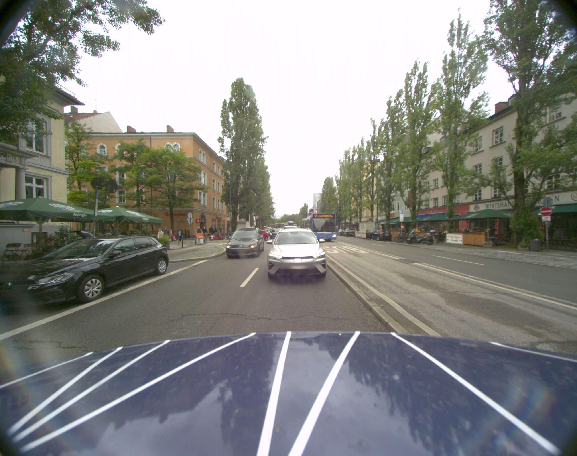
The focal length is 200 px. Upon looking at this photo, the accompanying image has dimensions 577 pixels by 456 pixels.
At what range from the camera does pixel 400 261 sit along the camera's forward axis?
900 centimetres

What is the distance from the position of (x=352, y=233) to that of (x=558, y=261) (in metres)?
28.4

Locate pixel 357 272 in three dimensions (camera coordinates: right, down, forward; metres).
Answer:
(2.31, 1.44, 6.90)

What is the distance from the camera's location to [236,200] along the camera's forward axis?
34909 millimetres

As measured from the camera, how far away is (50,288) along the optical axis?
4053 mm

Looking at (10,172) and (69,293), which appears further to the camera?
(10,172)

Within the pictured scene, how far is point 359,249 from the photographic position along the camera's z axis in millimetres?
13953

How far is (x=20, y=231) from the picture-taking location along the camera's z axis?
424 inches

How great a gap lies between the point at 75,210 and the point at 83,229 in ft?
98.9

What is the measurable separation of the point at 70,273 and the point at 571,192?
2995cm

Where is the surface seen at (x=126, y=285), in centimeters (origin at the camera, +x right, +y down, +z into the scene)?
(-450, 152, 558)

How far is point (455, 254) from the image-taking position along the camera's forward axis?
12802mm

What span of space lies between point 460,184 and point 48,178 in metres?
32.7

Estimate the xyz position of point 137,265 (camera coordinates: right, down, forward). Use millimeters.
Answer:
(-4477, 1026, 5983)

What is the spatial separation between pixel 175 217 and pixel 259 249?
2759cm

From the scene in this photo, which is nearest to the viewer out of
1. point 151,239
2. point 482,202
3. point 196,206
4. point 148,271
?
point 148,271

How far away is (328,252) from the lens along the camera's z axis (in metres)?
12.3

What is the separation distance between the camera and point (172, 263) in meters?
9.84

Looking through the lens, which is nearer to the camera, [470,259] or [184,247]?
[470,259]

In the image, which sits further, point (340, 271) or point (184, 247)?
point (184, 247)

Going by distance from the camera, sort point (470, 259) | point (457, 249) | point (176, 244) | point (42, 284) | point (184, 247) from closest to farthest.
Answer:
point (42, 284), point (470, 259), point (457, 249), point (184, 247), point (176, 244)

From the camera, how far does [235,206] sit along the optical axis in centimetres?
3384

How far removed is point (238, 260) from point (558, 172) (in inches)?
817
